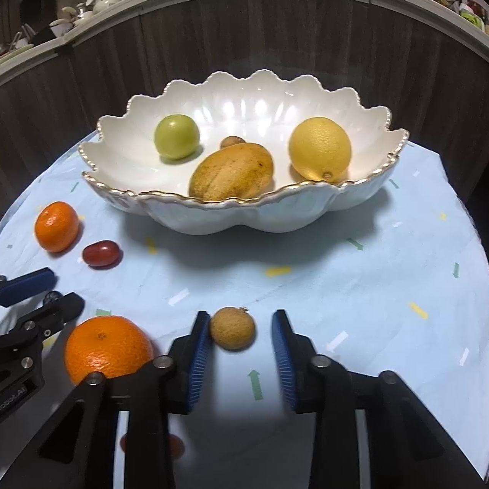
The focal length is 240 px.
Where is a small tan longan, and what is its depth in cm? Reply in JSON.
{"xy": [232, 326], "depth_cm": 11.0}
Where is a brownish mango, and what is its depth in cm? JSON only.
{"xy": [240, 170], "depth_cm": 15.2}
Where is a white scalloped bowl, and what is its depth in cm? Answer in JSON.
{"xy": [259, 108], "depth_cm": 26.3}
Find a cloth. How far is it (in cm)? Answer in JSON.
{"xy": [386, 282], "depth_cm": 13.1}
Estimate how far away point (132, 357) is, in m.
0.089
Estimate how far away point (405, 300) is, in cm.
12.2
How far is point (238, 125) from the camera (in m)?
0.265
